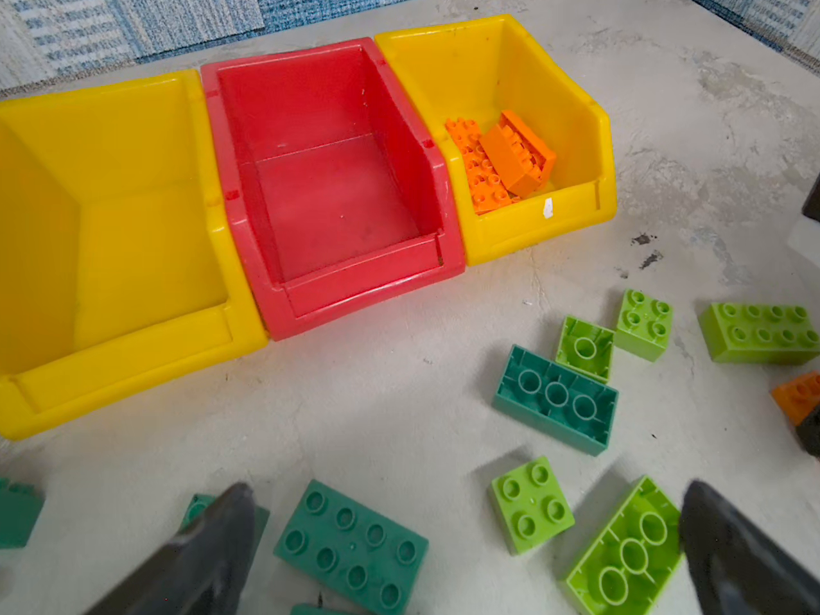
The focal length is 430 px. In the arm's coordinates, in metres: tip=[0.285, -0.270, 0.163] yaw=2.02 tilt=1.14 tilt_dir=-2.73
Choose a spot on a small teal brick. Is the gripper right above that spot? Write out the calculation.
Small teal brick: pixel (339, 541)
Going straight down, the gripper lands at: (443, 569)
Error right in the image ≈ -0.049 m
Error up in the image ≈ 0.009 m
Image right, in the arm's axes = (cos(yaw), sin(yaw)) = (cos(2.02), sin(2.02)) = (-0.434, 0.901)
Image up, in the arm's axes = (-sin(yaw), cos(yaw)) = (-0.901, -0.434)
Move = error right × image right + error up × image up = -0.049 × (-0.434, 0.901) + 0.009 × (-0.901, -0.434) = (0.013, -0.048) m
New position = tip + move = (0.285, -0.270) + (0.013, -0.048) = (0.298, -0.318) m
Distance to move = √(0.013² + (-0.048)²) = 0.050 m
Lined up (within 0.02 m)? 0.050 ≥ 0.02, so no
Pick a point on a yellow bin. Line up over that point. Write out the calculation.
Yellow bin: pixel (87, 292)
Going straight down, the gripper lands at: (443, 569)
Error right in the image ≈ -0.231 m
Error up in the image ≈ 0.138 m
Image right, in the arm's axes = (cos(yaw), sin(yaw)) = (cos(2.02), sin(2.02)) = (-0.434, 0.901)
Image up, in the arm's axes = (-sin(yaw), cos(yaw)) = (-0.901, -0.434)
Move = error right × image right + error up × image up = -0.231 × (-0.434, 0.901) + 0.138 × (-0.901, -0.434) = (-0.024, -0.268) m
New position = tip + move = (0.285, -0.270) + (-0.024, -0.268) = (0.261, -0.538) m
Distance to move = √((-0.024)² + (-0.268)²) = 0.269 m
Already lined up (within 0.02 m)? 0.269 ≥ 0.02, so no
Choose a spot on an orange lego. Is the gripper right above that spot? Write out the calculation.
Orange lego: pixel (797, 397)
Going straight down, the gripper lands at: (443, 569)
Error right in the image ≈ 0.211 m
Error up in the image ≈ 0.078 m
Image right, in the arm's axes = (cos(yaw), sin(yaw)) = (cos(2.02), sin(2.02)) = (-0.434, 0.901)
Image up, in the arm's axes = (-sin(yaw), cos(yaw)) = (-0.901, -0.434)
Move = error right × image right + error up × image up = 0.211 × (-0.434, 0.901) + 0.078 × (-0.901, -0.434) = (-0.162, 0.156) m
New position = tip + move = (0.285, -0.270) + (-0.162, 0.156) = (0.123, -0.114) m
Distance to move = √((-0.162)² + 0.156²) = 0.225 m
Lined up (within 0.02 m)? 0.225 ≥ 0.02, so no
